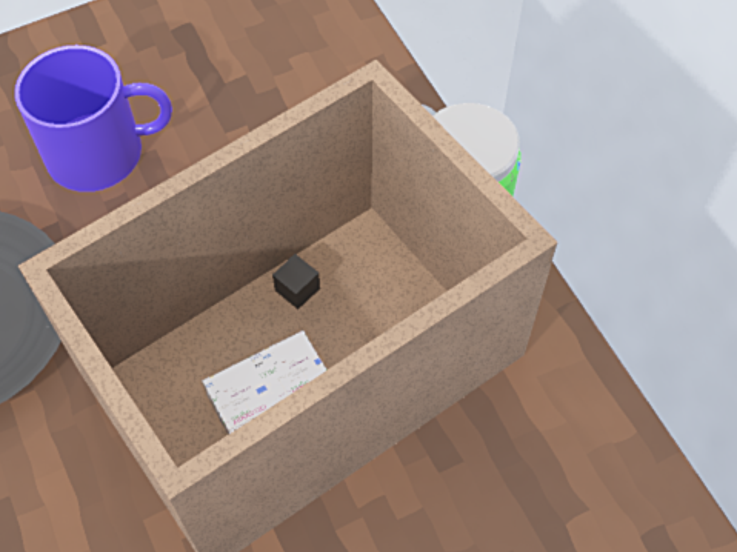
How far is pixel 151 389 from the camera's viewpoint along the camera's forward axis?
0.813 m

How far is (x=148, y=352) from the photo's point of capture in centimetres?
83.0

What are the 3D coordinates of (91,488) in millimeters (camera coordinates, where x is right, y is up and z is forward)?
(-213, -163, 775)

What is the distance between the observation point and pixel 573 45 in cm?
131.1

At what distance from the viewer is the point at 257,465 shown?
644 millimetres

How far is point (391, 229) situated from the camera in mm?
890

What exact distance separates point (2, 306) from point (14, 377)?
0.252 feet

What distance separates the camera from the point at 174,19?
102.1 centimetres

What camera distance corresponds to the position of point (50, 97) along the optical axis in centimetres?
91.1

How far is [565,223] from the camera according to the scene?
1.537m

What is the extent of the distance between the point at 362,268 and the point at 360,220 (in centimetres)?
4.8

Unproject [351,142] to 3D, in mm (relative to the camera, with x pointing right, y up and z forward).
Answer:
(-13, 104, 802)

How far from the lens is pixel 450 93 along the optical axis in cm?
212.0

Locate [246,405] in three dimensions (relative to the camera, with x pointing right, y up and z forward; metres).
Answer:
(-0.093, -0.099, 0.776)

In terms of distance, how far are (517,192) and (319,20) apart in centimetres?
71.0

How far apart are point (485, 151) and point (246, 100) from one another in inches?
10.84

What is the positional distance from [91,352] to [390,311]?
0.929ft
